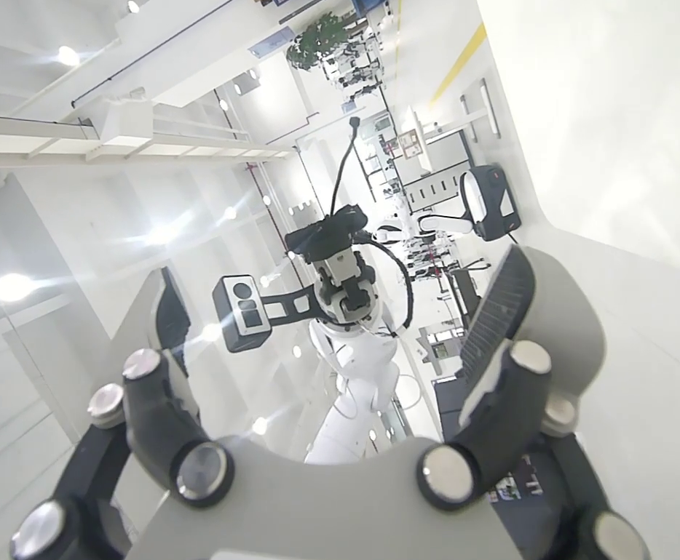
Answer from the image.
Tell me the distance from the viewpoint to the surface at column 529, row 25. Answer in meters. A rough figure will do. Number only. 0.4
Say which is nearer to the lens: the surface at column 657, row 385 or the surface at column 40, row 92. surface at column 657, row 385
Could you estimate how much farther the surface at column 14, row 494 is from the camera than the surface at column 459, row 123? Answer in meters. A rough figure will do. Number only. 1.0
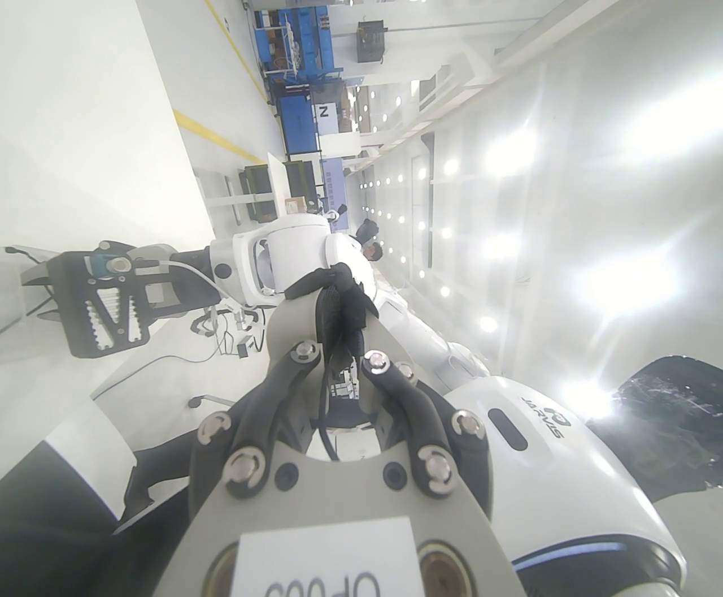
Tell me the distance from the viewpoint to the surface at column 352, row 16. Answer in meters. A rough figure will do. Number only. 4.6
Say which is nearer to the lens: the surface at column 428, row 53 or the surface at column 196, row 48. surface at column 196, row 48
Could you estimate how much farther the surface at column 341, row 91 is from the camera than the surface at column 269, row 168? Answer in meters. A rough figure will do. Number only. 3.7
